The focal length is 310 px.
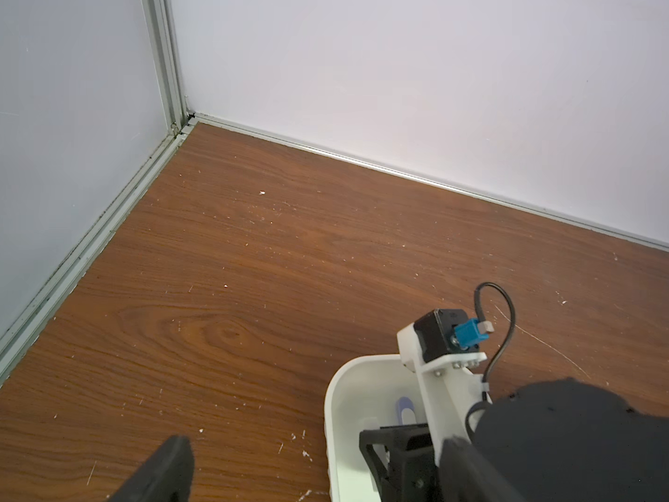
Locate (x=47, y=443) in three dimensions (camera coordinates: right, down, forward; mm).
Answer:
(-252, 158, 256)

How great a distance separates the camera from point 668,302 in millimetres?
574

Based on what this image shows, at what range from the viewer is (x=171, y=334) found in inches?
13.25

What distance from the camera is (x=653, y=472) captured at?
8.9 cm

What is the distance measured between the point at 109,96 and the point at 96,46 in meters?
0.056

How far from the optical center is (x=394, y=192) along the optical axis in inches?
22.71

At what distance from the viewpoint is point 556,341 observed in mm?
460

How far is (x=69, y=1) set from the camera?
1.113 feet

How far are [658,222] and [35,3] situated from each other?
3.263 ft

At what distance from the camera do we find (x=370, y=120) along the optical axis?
574mm

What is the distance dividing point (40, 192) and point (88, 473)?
286mm

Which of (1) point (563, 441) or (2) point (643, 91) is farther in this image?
(2) point (643, 91)

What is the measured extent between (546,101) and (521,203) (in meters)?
0.185

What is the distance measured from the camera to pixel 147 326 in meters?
0.335

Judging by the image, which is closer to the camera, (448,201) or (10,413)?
(10,413)

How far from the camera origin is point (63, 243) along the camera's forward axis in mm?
379

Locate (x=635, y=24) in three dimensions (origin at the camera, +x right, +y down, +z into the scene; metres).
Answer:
(0.390, -0.276, 0.440)

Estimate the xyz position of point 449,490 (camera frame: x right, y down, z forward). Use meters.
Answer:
(0.031, 0.060, 0.085)

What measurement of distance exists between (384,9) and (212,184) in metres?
0.345

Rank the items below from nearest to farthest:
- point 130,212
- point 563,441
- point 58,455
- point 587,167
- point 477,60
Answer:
point 563,441, point 58,455, point 130,212, point 477,60, point 587,167

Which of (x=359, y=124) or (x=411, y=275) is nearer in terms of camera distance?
(x=411, y=275)

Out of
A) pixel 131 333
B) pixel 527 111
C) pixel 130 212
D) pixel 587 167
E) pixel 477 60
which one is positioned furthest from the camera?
pixel 587 167

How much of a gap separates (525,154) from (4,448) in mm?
771
